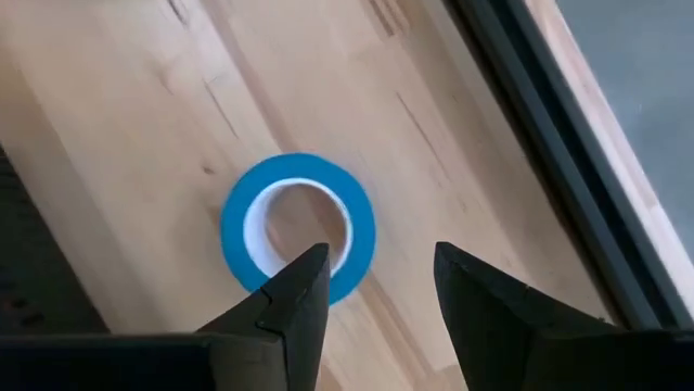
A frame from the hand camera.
* **gap fingertips the blue roll near (x=298, y=230):** 0.059 m
